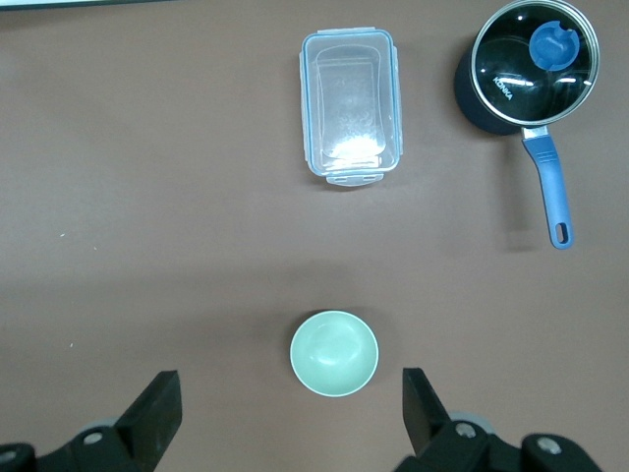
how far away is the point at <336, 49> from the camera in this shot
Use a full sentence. The camera is separated from the point at <336, 49> by 53.8 centimetres.
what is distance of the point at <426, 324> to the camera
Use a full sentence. Relative to the camera, the point at <426, 324> sits at a depth of 61.8 centimetres.
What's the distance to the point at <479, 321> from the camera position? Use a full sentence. Relative to the camera, the point at <479, 321> sits at a depth of 61.5 centimetres.
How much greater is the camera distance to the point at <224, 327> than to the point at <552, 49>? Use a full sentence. The offset in depth of the point at <224, 327> relative to the point at <552, 49> is 16.3 centimetres.
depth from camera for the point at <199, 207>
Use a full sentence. Looking through the camera, the point at <199, 207> is about 61.6 centimetres away.
